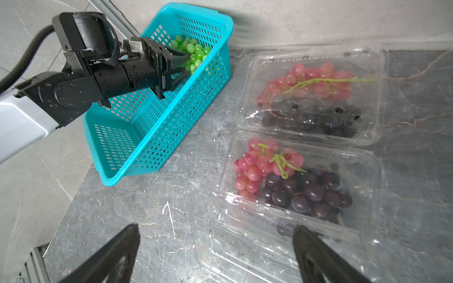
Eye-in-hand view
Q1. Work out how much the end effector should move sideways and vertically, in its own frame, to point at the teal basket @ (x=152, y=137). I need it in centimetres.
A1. left 11.9, down 3.2

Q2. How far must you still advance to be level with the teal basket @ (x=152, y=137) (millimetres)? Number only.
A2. 192

